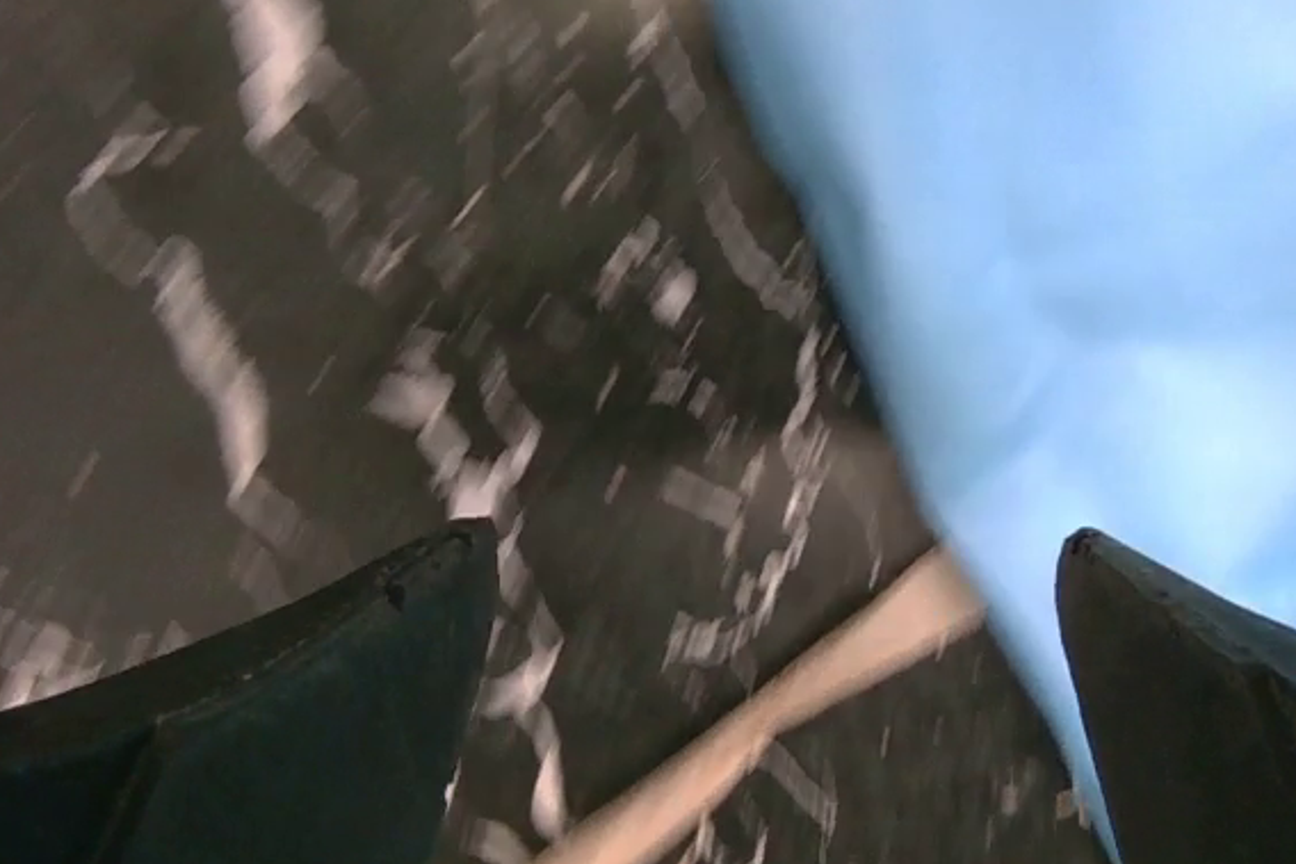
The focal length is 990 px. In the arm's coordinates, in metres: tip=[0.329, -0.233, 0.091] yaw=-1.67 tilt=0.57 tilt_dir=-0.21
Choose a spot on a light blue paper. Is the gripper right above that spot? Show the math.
Light blue paper: at (1137, 94)
Spot straight below the gripper: (755, 422)
Offset right in the picture ~ 0.053 m
Offset up in the picture ~ 0.066 m
Picture right, in the arm's axes = (cos(yaw), sin(yaw)) = (cos(-1.67), sin(-1.67)) = (-0.099, -0.995)
Picture up, in the arm's axes = (-sin(yaw), cos(yaw)) = (0.995, -0.099)
Move = offset right * picture right + offset up * picture up = 0.053 * (-0.099, -0.995) + 0.066 * (0.995, -0.099) = (0.060, -0.059) m
Goal = tip + move = (0.329, -0.233) + (0.060, -0.059) = (0.389, -0.292) m
Length of the move = sqrt(0.060**2 + (-0.059)**2) = 0.084 m
Lined up (within 0.02 m)? 0.084 >= 0.02, so no
